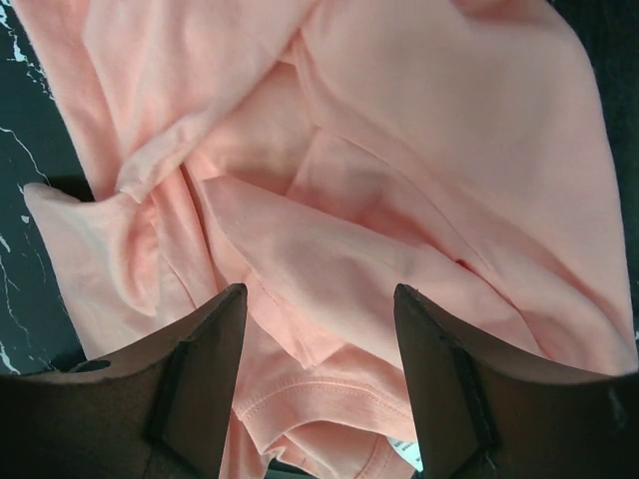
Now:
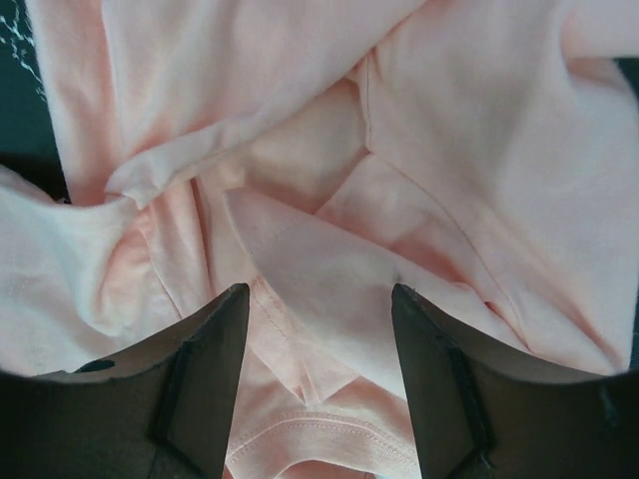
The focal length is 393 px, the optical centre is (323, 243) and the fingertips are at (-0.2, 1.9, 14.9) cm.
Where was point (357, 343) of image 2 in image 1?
[331, 312]
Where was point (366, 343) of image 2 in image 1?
[338, 312]
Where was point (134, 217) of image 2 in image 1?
[138, 209]
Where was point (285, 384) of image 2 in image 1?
[287, 351]
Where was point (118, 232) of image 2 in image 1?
[124, 222]
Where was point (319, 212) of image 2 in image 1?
[289, 192]
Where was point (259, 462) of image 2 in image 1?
[268, 420]
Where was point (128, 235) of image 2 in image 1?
[142, 226]
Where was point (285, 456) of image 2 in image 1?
[294, 416]
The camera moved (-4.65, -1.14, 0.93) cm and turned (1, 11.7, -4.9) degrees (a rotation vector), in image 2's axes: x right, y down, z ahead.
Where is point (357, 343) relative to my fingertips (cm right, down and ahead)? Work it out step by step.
In image 1: (331, 312)
Lens distortion: small
Without the rotation = (331, 312) rotated by (-1, -11.7, 4.9) degrees = (243, 317)
Shift in x = 243 - 357 = -114 px
Pixels from centre = 243 - 323 = -80 px
Depth = (focal length * move right - pixels from centre * move ahead) / shift = (393 * (-4.65) - (-80) * 0.93) / (-114) = (-1827.45 - (-74.4)) / (-114) = -1753.05 / (-114) = 15.4 cm
Right of the camera = (x - centre x) * depth / focal length = (357 - 323) * 15.4 / 393 = 1.3 cm
Down from the camera = (y - centre y) * depth / focal length = (343 - 243) * 15.4 / 393 = 3.9 cm
Offset = (right, down, depth) - fingertips = (1.3, 3.9, 15.4) - (-0.2, 1.9, 14.9) = (1.5, 2.0, 0.5) cm
Is that point where the fingertips would close? maybe
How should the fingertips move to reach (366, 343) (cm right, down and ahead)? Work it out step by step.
In image 1: (338, 312)
Lens distortion: small
Without the rotation = (338, 312) rotated by (-1, -11.7, 4.9) degrees = (251, 318)
Shift in x = 251 - 366 = -115 px
Pixels from centre = 251 - 323 = -72 px
Depth = (focal length * move right - pixels from centre * move ahead) / shift = (393 * (-4.65) - (-72) * 0.93) / (-115) = (-1827.45 - (-66.96)) / (-115) = -1760.49 / (-115) = 15.3 cm
Right of the camera = (x - centre x) * depth / focal length = (366 - 323) * 15.3 / 393 = 1.7 cm
Down from the camera = (y - centre y) * depth / focal length = (343 - 243) * 15.3 / 393 = 3.9 cm
Offset = (right, down, depth) - fingertips = (1.7, 3.9, 15.3) - (-0.2, 1.9, 14.9) = (1.9, 2.0, 0.4) cm
Is that point where the fingertips would close? maybe
